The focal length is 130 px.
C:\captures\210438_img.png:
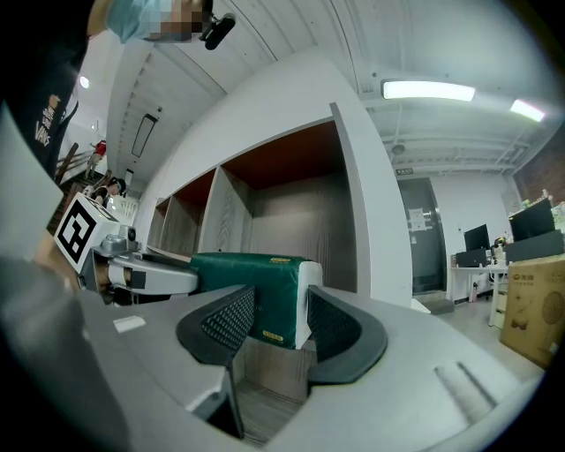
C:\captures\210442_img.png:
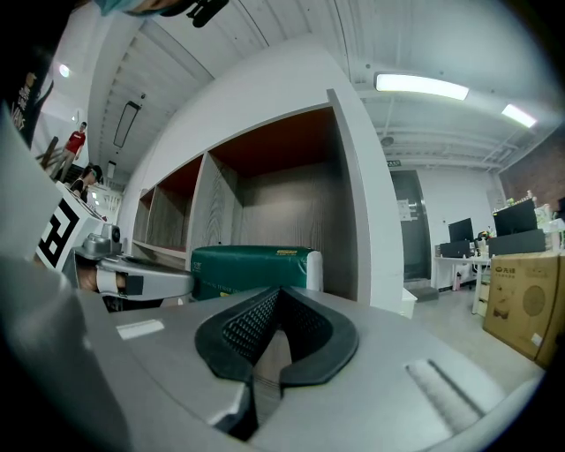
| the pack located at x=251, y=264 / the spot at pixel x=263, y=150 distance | 9 inches |
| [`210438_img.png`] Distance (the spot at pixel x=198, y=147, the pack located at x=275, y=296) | 45 inches |
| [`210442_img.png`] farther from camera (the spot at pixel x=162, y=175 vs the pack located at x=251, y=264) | the spot at pixel x=162, y=175 |
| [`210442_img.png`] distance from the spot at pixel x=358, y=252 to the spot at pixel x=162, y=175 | 43 inches |
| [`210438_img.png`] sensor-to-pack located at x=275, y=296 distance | 4 inches |
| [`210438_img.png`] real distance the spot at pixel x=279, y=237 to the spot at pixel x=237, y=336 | 9 inches |
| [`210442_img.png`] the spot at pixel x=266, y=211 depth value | 12 inches |
